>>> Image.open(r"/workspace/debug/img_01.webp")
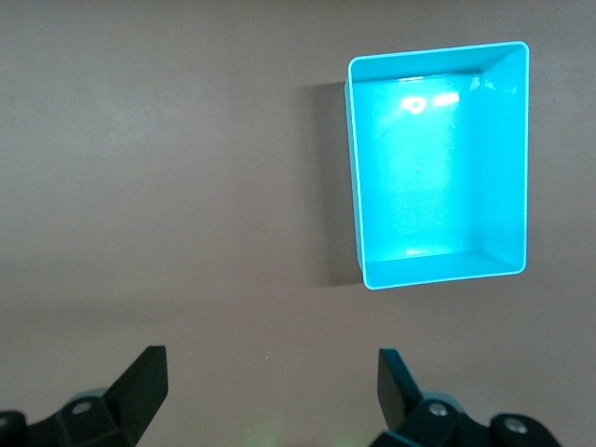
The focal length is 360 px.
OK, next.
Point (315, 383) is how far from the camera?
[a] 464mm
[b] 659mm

b

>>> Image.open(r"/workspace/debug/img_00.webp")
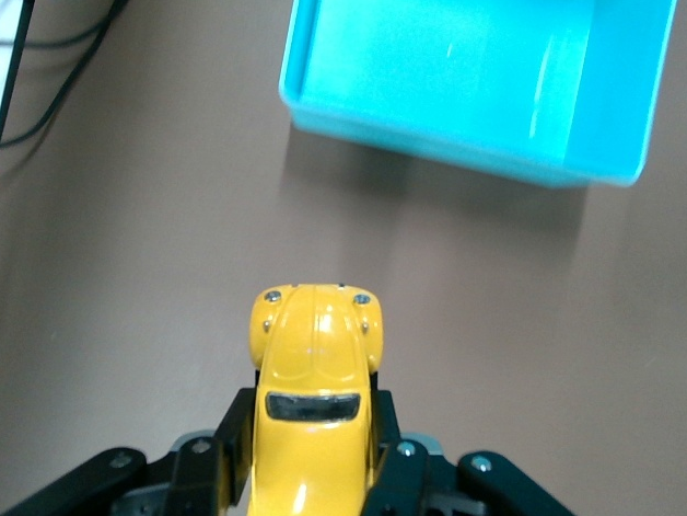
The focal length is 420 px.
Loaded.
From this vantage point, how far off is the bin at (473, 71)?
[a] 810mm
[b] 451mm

b

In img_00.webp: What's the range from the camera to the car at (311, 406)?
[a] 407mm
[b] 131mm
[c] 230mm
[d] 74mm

b

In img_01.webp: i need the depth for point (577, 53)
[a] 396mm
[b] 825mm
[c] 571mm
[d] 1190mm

c

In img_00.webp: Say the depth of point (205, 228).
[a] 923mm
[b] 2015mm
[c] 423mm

c

